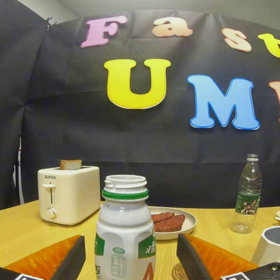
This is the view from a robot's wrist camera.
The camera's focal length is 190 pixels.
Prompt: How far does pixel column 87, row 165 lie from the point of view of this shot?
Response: Around 79.6 cm.

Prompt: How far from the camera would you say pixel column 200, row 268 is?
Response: Around 7.6 cm.

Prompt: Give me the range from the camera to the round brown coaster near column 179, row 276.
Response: Around 18.0 cm.

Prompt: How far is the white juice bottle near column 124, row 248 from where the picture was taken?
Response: Around 10.6 cm.

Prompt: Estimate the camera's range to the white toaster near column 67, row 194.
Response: Around 38.7 cm.

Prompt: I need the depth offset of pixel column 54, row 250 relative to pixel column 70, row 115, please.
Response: Around -74.6 cm.

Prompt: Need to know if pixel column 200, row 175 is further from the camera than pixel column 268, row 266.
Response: Yep.

